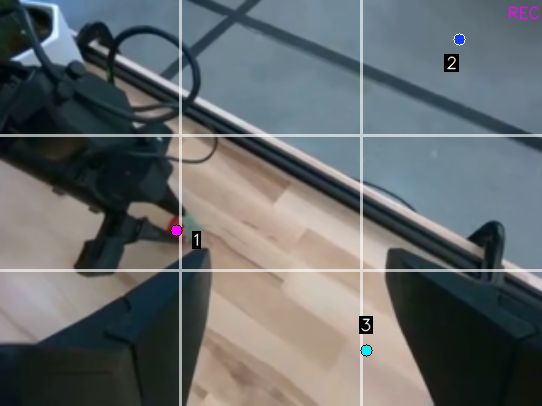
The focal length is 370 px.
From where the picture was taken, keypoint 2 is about 195.6 centimeters away.
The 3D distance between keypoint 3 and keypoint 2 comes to 208.5 centimeters.
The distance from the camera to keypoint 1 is 44.7 centimeters.
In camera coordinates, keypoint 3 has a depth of 40.1 centimeters.
